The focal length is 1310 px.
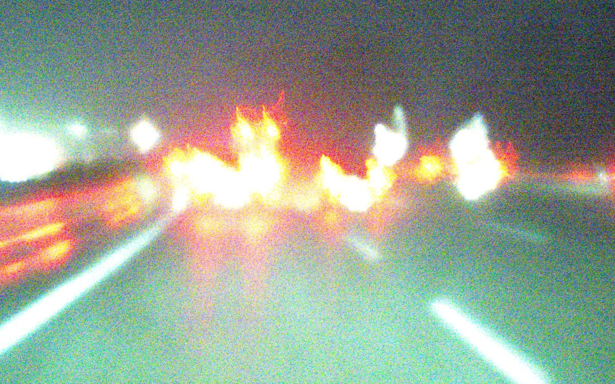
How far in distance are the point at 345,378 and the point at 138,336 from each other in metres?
2.73

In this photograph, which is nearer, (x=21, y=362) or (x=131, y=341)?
(x=21, y=362)

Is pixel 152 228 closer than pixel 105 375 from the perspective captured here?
No

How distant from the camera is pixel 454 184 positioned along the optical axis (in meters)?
70.4

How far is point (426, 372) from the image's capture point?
9170 mm

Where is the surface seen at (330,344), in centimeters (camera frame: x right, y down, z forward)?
(18, 121, 1043)

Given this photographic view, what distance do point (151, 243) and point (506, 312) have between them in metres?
11.2

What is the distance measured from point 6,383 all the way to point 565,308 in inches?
248

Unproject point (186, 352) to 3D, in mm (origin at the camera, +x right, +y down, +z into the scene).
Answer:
(-923, 1224, 9984)

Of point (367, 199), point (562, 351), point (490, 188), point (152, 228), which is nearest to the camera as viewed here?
point (562, 351)

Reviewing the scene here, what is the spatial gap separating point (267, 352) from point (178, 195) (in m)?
22.9

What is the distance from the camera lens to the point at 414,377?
896 centimetres

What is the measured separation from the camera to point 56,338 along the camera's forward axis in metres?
10.8

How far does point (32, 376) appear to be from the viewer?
906 cm

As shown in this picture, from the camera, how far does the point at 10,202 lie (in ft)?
63.0

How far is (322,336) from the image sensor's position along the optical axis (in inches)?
427

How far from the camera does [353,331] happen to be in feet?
36.7

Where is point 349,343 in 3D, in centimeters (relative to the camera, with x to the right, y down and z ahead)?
(34, 122, 1054)

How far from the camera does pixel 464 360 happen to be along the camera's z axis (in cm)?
964

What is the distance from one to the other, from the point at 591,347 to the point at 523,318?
195 cm

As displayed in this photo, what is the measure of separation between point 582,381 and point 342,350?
1903 mm

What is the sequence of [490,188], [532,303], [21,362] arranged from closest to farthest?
1. [21,362]
2. [532,303]
3. [490,188]

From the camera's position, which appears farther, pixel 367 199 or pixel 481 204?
pixel 481 204
